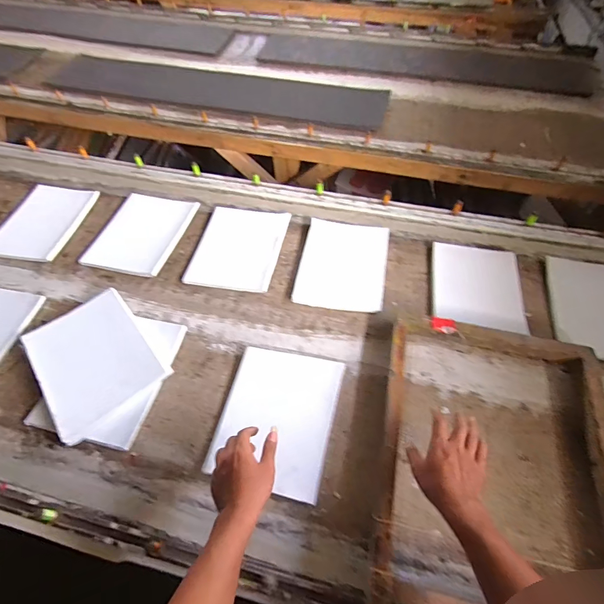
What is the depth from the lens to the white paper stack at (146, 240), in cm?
97.8
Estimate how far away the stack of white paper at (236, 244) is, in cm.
95.6
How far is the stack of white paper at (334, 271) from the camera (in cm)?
91.8
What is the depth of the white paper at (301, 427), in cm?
68.1
